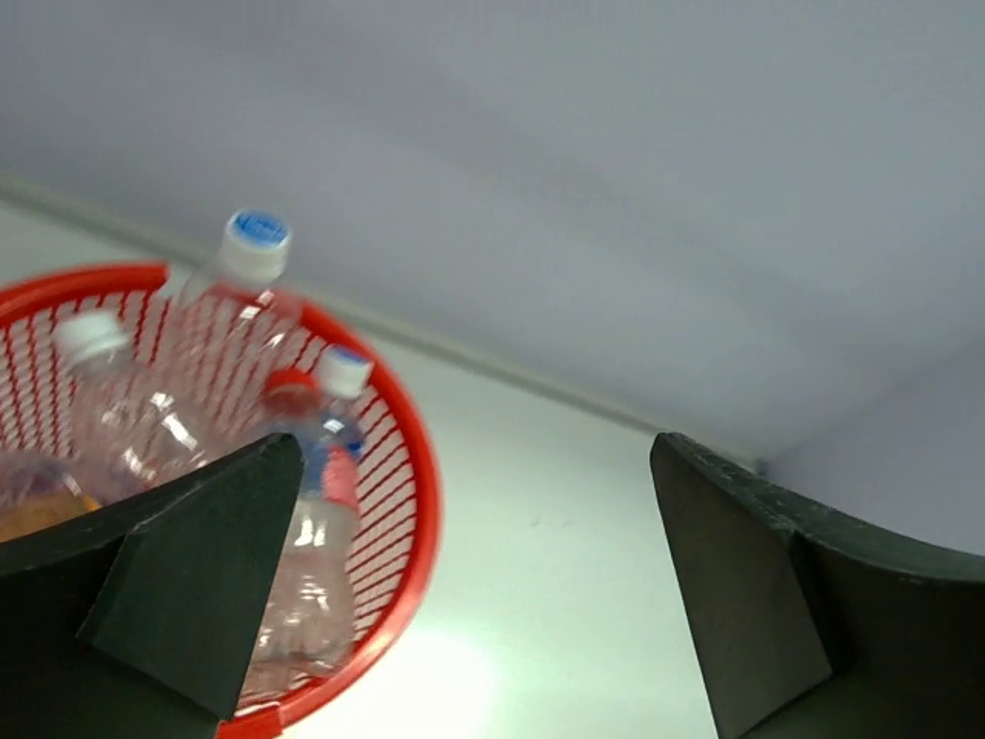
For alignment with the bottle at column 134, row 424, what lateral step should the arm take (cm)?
18.0 centimetres to the left

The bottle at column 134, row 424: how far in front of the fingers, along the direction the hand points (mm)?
94 millimetres

